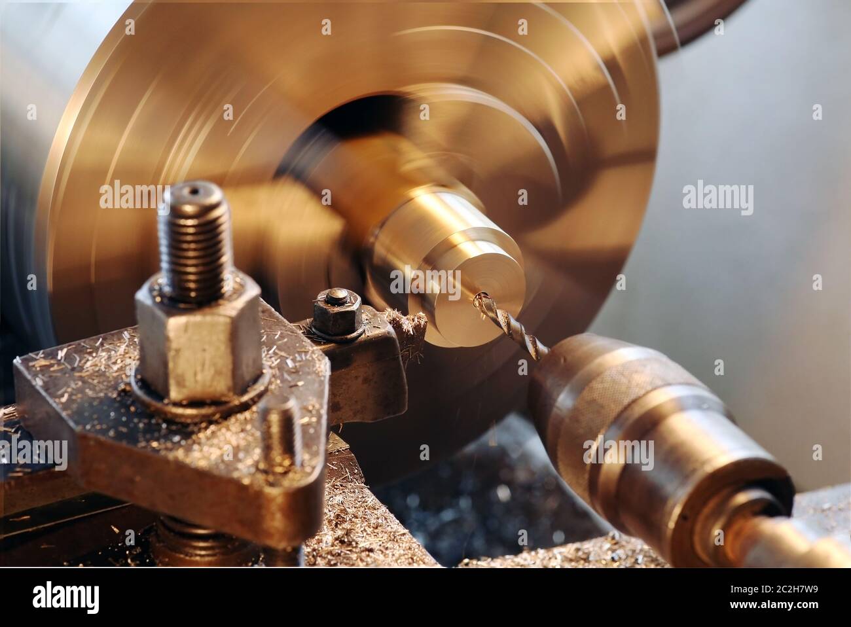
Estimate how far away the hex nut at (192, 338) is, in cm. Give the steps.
Edge pixels: (233, 268), (233, 399)
Physical size: about 3.6 cm
Size in pixels = 399 - 268 = 131 px
Focal length: about 1940 px
Distance from the camera = focal length * physical size / size in pixels = 1940 * 3.6 / 131 = 53.3 cm
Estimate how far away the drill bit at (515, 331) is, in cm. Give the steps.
Edge pixels: (475, 295), (543, 356)
Physical size: about 3.2 cm
Size in pixels = sqrt((543 - 475)^2 + (356 - 295)^2) = 91 px
Distance from the camera = focal length * physical size / size in pixels = 1940 * 3.2 / 91 = 68.2 cm
